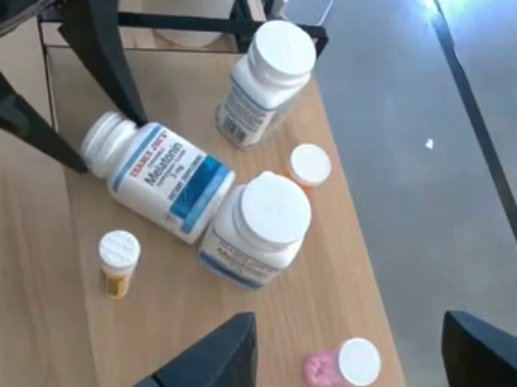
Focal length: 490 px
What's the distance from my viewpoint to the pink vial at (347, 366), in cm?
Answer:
roughly 26.7 cm
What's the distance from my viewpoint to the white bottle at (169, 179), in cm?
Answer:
roughly 27.5 cm
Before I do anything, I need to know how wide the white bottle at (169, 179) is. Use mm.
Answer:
roughly 52 mm
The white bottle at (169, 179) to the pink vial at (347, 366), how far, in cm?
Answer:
roughly 14.4 cm
